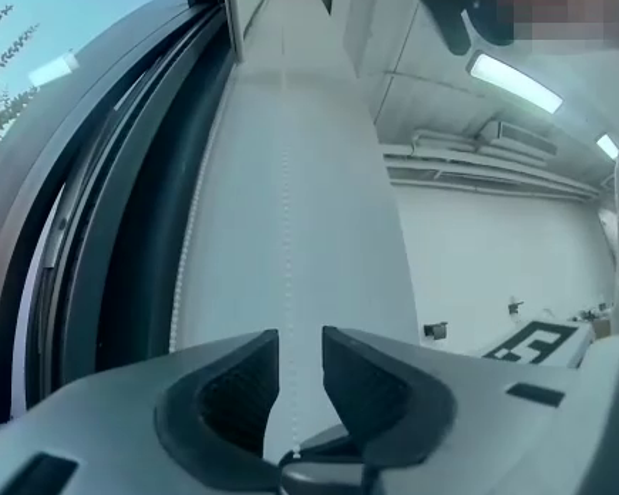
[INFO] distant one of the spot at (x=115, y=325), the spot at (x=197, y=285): the spot at (x=197, y=285)
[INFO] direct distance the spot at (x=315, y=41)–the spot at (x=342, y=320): 21.3 inches
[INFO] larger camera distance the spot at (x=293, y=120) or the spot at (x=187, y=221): the spot at (x=293, y=120)
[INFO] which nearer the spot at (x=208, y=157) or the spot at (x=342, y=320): the spot at (x=342, y=320)
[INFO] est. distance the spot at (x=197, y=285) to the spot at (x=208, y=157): 6.1 inches
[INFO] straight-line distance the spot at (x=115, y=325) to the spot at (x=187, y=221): 4.4 inches
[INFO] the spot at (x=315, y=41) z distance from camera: 13.9 inches
